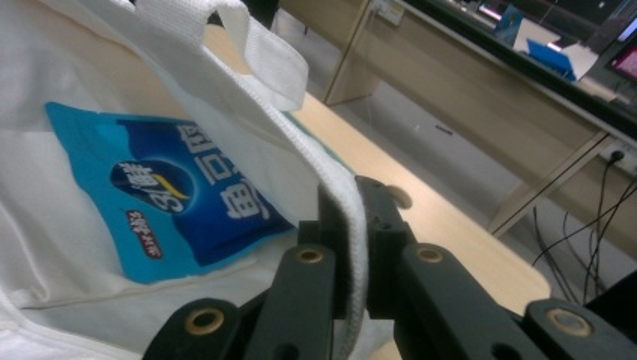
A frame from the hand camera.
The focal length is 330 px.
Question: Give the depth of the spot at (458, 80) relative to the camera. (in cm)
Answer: ~157 centimetres

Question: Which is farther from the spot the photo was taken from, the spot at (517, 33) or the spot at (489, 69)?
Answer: The spot at (489, 69)

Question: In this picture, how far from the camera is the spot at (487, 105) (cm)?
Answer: ~154 centimetres

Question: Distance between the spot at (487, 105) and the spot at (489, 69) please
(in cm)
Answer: ~17 centimetres

